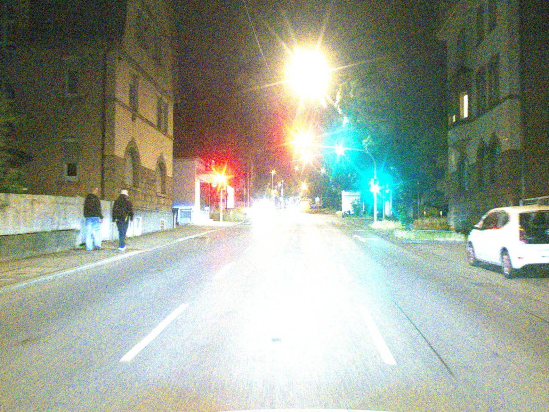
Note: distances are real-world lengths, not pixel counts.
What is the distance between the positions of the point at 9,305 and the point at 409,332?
601cm

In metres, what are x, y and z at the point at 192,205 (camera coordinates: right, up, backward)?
(-5.35, 0.03, -36.84)

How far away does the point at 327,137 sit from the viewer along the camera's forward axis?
74832mm

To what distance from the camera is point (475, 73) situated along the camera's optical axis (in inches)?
1018

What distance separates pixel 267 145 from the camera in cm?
5017

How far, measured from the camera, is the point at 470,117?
26304 millimetres

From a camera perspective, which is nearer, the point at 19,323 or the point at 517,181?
the point at 19,323

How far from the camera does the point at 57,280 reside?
1112 cm

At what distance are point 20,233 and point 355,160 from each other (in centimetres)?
4506

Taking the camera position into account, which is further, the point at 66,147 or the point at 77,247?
the point at 66,147

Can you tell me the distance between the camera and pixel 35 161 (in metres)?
21.4

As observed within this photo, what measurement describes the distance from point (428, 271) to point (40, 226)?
33.2 ft

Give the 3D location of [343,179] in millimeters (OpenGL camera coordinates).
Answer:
(9015, 3306, -73361)

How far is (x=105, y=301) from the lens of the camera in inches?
353

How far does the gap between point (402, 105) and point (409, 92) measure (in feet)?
2.20

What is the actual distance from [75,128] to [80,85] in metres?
1.63

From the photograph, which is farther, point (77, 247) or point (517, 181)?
point (517, 181)

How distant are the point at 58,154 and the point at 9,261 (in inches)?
347

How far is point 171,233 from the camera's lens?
89.9ft

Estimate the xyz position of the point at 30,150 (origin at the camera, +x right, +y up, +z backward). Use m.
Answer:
(-9.23, 2.00, -21.40)

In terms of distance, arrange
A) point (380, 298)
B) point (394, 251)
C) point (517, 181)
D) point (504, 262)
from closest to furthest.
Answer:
point (380, 298)
point (504, 262)
point (394, 251)
point (517, 181)

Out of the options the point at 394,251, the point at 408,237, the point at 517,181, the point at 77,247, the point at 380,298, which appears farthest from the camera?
the point at 408,237

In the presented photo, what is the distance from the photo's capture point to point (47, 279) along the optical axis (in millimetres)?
10851
